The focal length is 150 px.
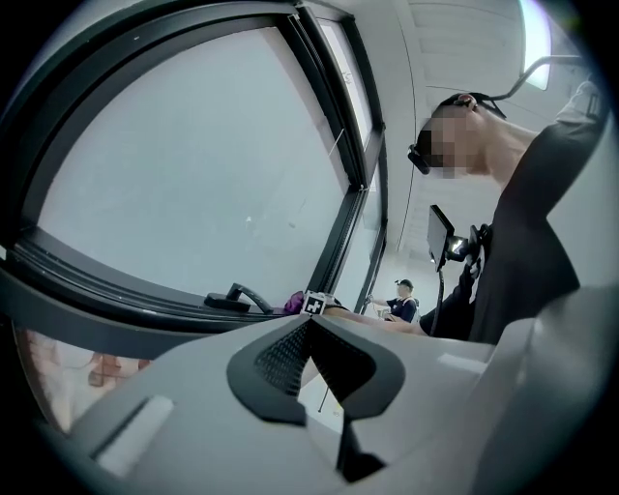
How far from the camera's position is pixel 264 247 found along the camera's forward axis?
0.413m

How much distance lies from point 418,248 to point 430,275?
0.748 meters

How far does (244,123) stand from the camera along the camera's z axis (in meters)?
0.255

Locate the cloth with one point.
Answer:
[293, 302]

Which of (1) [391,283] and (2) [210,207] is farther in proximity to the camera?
(1) [391,283]

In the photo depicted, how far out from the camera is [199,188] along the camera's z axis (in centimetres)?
23.0

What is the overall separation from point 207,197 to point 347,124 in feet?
1.862

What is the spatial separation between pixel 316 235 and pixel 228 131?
1.636 ft

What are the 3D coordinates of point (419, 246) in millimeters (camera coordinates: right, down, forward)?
(2656, -16, 3084)

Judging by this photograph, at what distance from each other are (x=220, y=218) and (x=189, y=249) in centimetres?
9.2

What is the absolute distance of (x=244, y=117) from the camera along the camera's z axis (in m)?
0.249

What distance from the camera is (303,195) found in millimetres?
506

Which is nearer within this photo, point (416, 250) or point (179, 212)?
point (179, 212)

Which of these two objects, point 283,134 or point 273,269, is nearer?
point 283,134

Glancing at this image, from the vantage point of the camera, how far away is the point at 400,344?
6.1cm

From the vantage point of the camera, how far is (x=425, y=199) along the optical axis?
179.3 centimetres

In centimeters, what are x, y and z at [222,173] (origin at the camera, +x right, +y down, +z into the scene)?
(-18.3, -15.3, 26.0)

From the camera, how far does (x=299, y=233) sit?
1.774 feet
